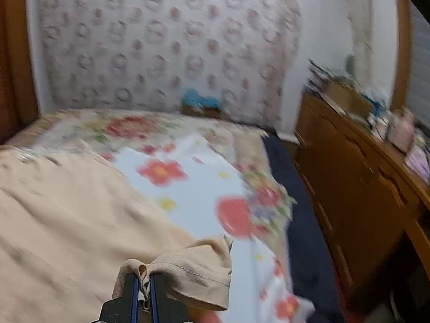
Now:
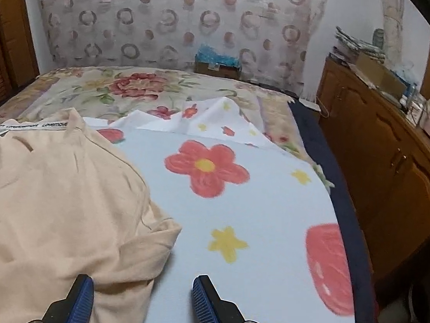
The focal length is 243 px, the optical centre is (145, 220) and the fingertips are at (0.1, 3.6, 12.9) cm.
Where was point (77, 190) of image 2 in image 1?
[89, 182]
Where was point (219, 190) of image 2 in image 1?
[167, 184]
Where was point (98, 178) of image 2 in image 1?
[100, 176]
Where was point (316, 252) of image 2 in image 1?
[225, 211]
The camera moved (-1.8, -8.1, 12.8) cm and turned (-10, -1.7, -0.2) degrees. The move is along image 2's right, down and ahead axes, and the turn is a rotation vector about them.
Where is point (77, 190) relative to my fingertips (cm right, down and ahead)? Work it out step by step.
Same point in image 1: (89, 182)
Lens distortion: small
Corrected for the turn = (89, 182) rotated by (10, 1.7, 0.2) degrees = (94, 137)
Shift in y = 137 − 190 = -53 px
Pixels from centre = 137 − 220 = -83 px
Depth = (focal length × move down − pixels from centre × move ahead) ÷ shift = (243 × (-8.1) − (-83) × 12.8) ÷ (-53) = (-1968.3 − (-1062.4)) ÷ (-53) = -905.9 ÷ (-53) = 17.1 cm
Right of the camera ≈ -5.0 cm
Down from the camera ≈ -2.1 cm
From the fingertips = (right, down, depth) − fingertips = (-5.0, -2.1, 17.1) − (0.1, 3.6, 12.9) = (-5.1, -5.7, 4.2) cm
Would closing now pinch that exact spot? no
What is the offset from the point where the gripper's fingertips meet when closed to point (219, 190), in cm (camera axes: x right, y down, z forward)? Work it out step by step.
Same point in image 1: (167, 184)
Lens distortion: small
Corrected for the turn = (167, 184) rotated by (10, 1.7, 0.2) degrees = (176, 139)
Shift in y = 139 − 190 = -51 px
Pixels from centre = 139 − 220 = -81 px
Depth = (focal length × move down − pixels from centre × move ahead) ÷ shift = (243 × (-8.1) − (-81) × 12.8) ÷ (-51) = (-1968.3 − (-1036.8)) ÷ (-51) = -931.5 ÷ (-51) = 18.3 cm
Right of the camera ≈ 5.8 cm
Down from the camera ≈ -2.3 cm
From the fingertips = (right, down, depth) − fingertips = (5.8, -2.3, 18.3) − (0.1, 3.6, 12.9) = (5.7, -5.9, 5.4) cm
Would closing now pinch that exact spot? no
